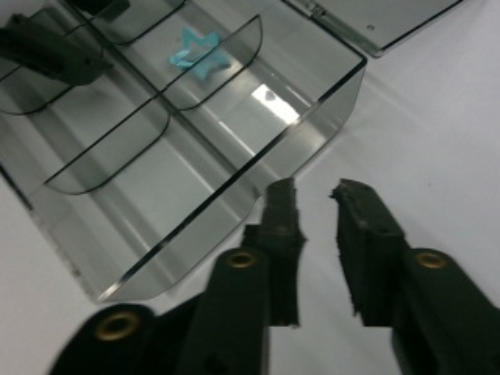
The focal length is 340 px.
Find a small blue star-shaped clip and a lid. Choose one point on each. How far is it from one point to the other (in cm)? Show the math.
Small blue star-shaped clip: pixel (197, 46), depth ≈ 18.0 cm
Lid: pixel (375, 22), depth ≈ 18.6 cm
Offset in the image plane ≈ 9.7 cm
Depth offset = 18.6 − 18.0 = 0.6 cm
Straight-line distance = √(offset in the image plane² + depth offset²) = √(9.7² + 0.6²) = 9.7 cm
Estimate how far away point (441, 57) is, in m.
0.176
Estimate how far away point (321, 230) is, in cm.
15.0
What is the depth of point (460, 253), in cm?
14.5
